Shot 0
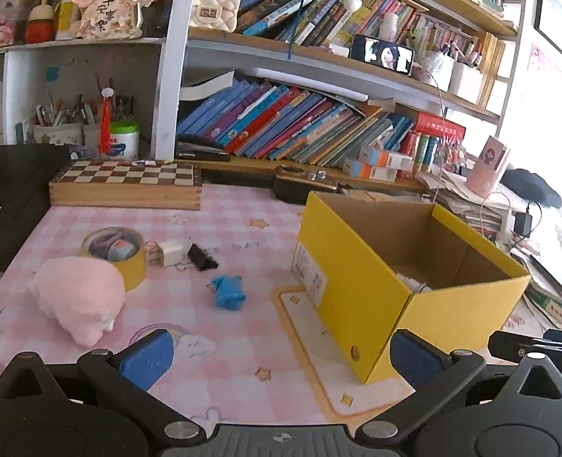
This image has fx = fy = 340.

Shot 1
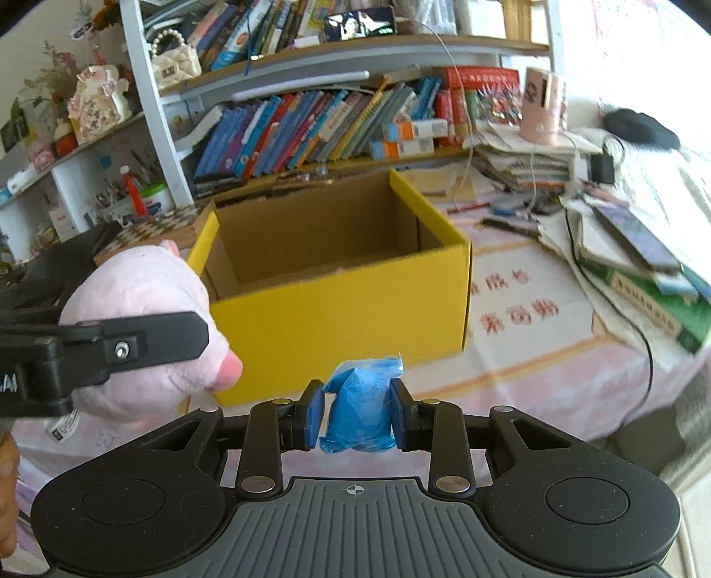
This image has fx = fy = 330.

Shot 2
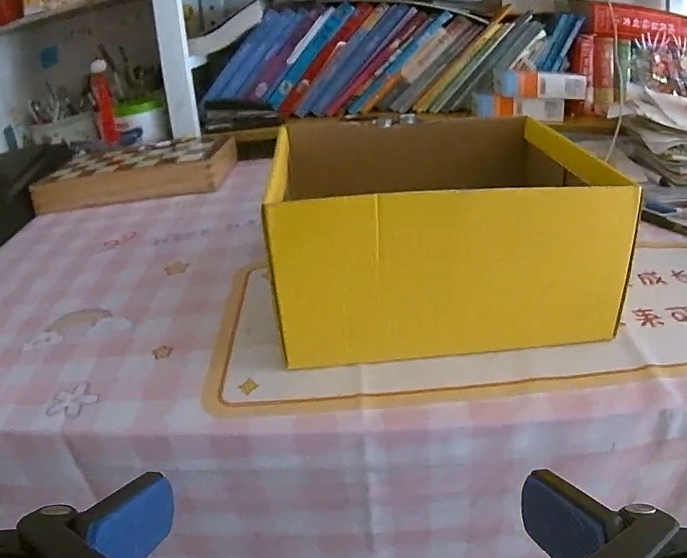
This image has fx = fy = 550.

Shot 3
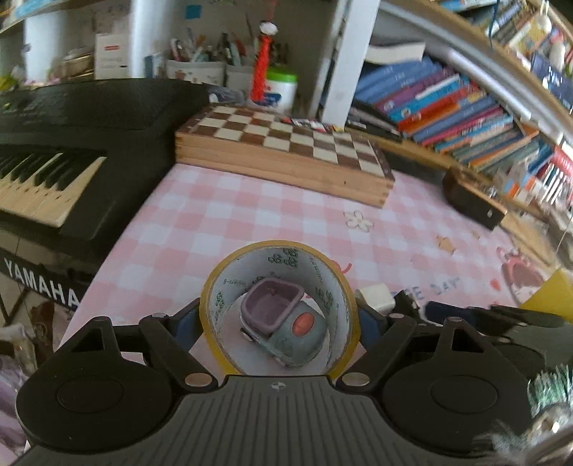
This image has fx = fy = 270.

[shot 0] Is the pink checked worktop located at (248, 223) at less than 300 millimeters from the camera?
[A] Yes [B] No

[B]

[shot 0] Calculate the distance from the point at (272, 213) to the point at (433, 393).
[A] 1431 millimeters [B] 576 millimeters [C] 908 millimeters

[B]

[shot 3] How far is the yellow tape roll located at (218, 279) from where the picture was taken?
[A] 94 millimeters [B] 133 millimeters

[B]

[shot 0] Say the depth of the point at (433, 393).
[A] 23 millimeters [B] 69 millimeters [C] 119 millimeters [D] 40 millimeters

[B]

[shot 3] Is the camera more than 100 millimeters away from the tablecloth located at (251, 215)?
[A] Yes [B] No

[A]

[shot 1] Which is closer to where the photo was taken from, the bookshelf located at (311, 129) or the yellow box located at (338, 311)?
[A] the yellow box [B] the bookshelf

[A]

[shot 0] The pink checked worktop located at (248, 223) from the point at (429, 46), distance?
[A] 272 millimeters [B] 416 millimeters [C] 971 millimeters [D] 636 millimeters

[D]

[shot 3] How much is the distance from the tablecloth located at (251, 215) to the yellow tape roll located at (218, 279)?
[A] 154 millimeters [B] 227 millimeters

[A]

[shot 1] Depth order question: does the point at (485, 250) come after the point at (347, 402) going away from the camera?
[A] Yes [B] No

[A]

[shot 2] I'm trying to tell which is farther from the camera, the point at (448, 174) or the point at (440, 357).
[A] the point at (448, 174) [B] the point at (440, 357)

[A]

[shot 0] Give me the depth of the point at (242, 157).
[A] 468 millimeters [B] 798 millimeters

[B]

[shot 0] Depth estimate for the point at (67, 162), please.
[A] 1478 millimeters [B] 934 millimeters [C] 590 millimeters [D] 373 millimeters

[C]

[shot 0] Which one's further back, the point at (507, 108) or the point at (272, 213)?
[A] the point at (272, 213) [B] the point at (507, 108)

[B]

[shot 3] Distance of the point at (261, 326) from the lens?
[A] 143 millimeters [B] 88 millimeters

[A]

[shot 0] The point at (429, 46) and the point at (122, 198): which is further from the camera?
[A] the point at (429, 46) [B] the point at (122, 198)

[A]

